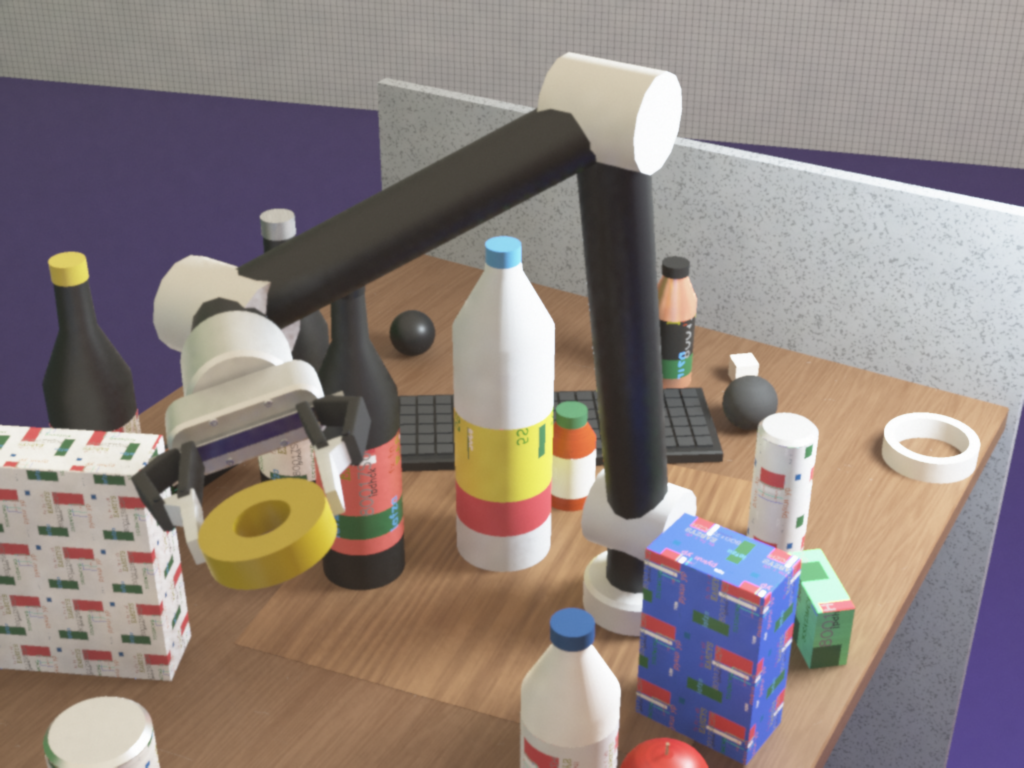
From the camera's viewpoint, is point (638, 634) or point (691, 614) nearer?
point (691, 614)

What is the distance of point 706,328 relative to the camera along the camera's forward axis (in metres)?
1.755

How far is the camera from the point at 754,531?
136.2cm

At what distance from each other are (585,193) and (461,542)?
451 millimetres

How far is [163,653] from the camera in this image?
47.73 inches

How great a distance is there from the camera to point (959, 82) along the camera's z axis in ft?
12.657

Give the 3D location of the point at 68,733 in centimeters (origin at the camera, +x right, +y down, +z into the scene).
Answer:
(-30.8, 24.3, 102.3)

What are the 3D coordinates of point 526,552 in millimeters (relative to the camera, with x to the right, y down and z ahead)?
(13, 154, 1349)

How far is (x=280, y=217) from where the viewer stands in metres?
1.302

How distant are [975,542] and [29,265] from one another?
95.64 inches

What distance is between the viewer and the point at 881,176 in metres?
3.883

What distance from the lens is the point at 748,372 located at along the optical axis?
64.38 inches

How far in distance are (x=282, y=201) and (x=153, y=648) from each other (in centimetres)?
263.0

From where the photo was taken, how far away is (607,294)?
107.5 cm

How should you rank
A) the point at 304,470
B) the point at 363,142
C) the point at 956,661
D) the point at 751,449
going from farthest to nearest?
the point at 363,142
the point at 956,661
the point at 751,449
the point at 304,470

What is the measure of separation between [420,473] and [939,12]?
2.784 m

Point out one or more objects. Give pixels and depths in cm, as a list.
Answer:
- box (716, 635): 110.6 cm

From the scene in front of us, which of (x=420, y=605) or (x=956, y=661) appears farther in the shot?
(x=956, y=661)
